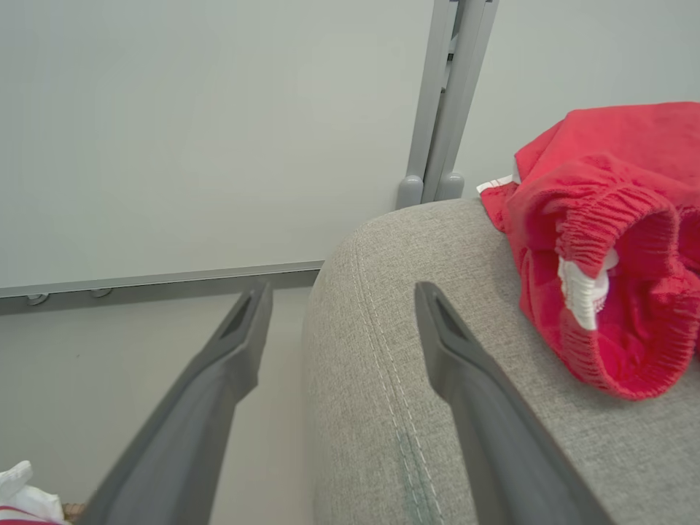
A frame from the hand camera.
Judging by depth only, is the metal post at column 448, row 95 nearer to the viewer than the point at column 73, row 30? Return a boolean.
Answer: False
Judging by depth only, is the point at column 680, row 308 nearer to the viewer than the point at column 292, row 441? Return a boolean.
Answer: True
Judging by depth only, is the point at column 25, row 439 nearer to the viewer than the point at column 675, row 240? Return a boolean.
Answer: False
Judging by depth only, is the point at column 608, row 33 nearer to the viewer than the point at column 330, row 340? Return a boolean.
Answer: False
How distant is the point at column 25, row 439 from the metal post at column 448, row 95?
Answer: 29.5 in
